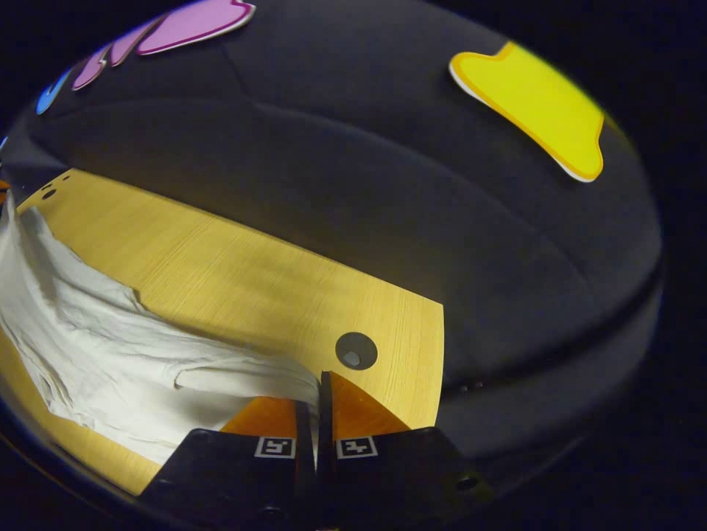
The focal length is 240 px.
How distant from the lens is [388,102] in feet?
0.47

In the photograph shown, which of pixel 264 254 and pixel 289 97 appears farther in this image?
pixel 264 254

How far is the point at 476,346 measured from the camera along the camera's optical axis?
424mm

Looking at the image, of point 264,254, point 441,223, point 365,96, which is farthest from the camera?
point 264,254

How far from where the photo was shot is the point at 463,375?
0.46 m

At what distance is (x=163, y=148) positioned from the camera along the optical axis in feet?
0.68

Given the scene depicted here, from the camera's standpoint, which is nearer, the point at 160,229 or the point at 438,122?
the point at 438,122

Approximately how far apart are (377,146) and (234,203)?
219 millimetres

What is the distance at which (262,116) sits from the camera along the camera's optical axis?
0.17 metres

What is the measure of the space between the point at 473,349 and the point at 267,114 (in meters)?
0.56

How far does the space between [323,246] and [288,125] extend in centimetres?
20.0

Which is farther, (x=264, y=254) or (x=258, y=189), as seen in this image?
(x=264, y=254)

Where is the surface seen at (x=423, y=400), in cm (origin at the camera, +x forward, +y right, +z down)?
(25.3, 10.1, 19.6)

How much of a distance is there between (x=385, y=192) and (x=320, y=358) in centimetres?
21.4

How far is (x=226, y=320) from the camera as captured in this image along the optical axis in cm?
22.8

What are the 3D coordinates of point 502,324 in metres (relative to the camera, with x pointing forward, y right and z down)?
(0.371, 0.289, 0.121)

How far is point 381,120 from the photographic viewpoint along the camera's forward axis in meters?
0.16

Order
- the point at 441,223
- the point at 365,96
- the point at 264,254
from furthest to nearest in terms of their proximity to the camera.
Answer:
the point at 264,254 > the point at 441,223 > the point at 365,96

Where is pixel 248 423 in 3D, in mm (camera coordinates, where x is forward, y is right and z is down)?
(69, -40, 75)

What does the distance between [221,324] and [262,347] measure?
5.5 centimetres

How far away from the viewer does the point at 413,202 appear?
0.753 ft

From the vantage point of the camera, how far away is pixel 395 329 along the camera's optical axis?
12.78 inches

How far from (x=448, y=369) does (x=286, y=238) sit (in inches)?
18.84
